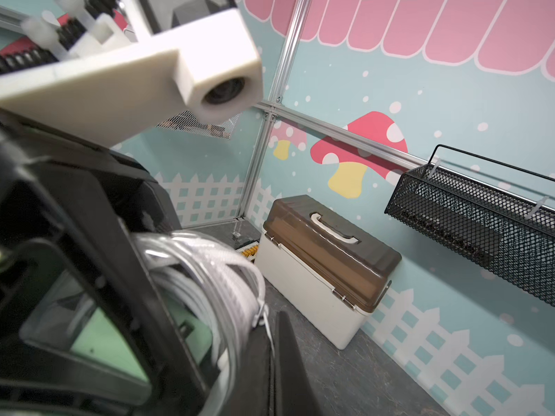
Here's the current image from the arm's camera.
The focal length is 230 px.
Question: Of point [515, 141] and point [359, 126], which is a longer way from the camera?
Answer: Point [359, 126]

Question: What's the range from the camera to point [458, 248]? Answer in mm.
Answer: About 393 mm

Question: Can you estimate how far point [510, 134] is from point [378, 375]? Answer in mm.
Answer: About 543 mm

Question: camera to point [137, 119] distance pls
Answer in mm.
Answer: About 95 mm

Question: How far back from the lens is point [65, 99]? Answer in mm.
Answer: About 70 mm

Question: nearer the camera? point [378, 375] or point [510, 134]
Answer: Point [510, 134]

Question: how far away is point [137, 119] from point [359, 126]
Answer in mm.
Answer: About 666 mm

Question: Estimate the real-world distance between point [65, 99] and point [458, 248]. Answer in mm.
Answer: About 493 mm

